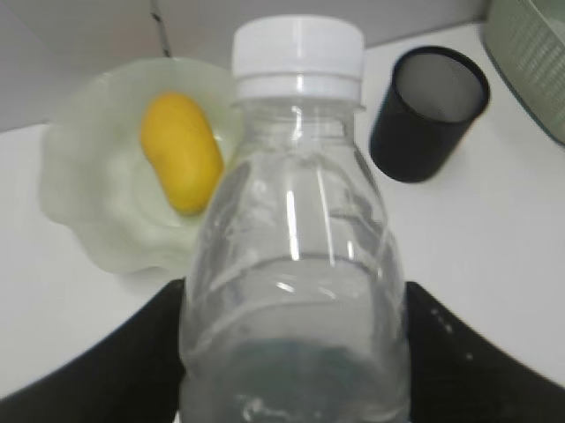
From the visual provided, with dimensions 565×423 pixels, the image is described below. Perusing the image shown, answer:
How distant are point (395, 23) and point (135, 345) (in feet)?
1.541

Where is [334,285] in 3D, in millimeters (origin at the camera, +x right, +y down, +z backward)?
(11, 19, -93)

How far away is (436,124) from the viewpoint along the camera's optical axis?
35.0 cm

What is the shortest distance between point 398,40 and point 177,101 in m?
0.268

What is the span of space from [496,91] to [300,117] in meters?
0.480

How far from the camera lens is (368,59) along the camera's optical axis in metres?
0.510

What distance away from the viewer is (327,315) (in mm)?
92

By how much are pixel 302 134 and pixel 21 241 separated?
14.94 inches

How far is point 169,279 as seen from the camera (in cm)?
38.0

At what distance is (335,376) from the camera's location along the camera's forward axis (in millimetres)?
91

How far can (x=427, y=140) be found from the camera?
367 millimetres

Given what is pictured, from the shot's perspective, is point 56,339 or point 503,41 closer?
point 56,339

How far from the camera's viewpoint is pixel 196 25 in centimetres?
39.1

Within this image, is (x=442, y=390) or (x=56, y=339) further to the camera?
(x=56, y=339)

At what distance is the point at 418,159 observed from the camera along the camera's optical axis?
393 millimetres

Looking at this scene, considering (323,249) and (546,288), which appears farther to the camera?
(546,288)

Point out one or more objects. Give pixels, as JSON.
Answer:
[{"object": "water bottle", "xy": [296, 204]}]

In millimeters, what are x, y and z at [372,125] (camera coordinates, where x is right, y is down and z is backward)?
(96, -76, -470)
